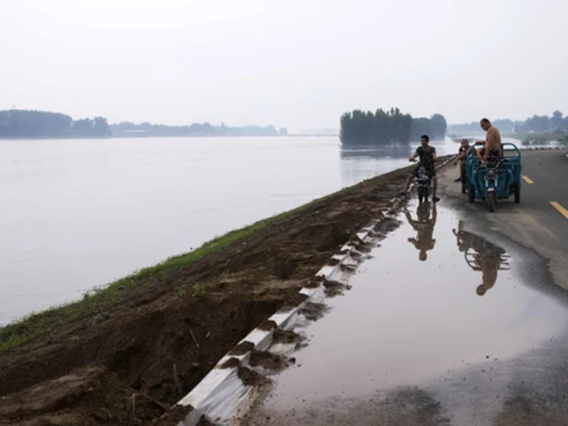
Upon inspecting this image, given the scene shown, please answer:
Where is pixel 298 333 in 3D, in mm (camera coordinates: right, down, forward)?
(147, 1252, 5706)

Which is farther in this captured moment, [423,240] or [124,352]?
[423,240]

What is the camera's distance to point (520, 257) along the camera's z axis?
880 cm

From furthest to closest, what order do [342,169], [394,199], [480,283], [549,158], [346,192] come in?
[342,169] > [549,158] > [346,192] > [394,199] > [480,283]

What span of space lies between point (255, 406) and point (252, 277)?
4038 millimetres

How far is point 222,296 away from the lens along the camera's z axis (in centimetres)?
689

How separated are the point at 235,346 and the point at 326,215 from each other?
9.35m

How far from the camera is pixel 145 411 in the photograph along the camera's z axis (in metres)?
4.30

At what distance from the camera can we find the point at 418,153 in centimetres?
1507

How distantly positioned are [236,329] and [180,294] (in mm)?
1837

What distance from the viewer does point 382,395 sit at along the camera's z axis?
168 inches

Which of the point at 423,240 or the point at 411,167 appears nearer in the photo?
the point at 423,240

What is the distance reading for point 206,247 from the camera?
18953 millimetres

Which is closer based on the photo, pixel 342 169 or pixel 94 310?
pixel 94 310

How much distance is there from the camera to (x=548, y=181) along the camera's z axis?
20.9 meters

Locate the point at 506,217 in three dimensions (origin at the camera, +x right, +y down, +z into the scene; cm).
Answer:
(517, 10, 1281)

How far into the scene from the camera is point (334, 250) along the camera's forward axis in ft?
32.4

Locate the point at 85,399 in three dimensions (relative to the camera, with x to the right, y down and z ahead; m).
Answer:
(-1.51, 1.42, 4.20)

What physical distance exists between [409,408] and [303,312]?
7.80 ft

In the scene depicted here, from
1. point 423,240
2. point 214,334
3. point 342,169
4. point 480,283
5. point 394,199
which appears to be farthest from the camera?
point 342,169

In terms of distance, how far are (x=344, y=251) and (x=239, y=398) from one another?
5.23 meters

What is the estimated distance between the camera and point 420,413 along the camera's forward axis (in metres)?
3.95

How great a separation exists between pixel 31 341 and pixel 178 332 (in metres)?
5.86
